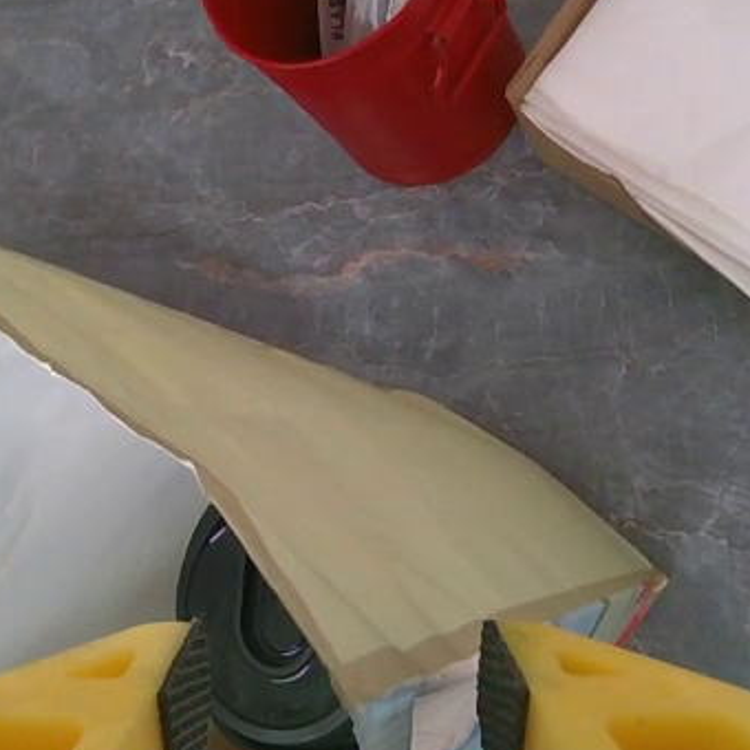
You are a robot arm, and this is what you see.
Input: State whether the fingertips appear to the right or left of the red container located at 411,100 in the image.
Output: left
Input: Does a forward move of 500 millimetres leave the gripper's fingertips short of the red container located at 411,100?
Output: No
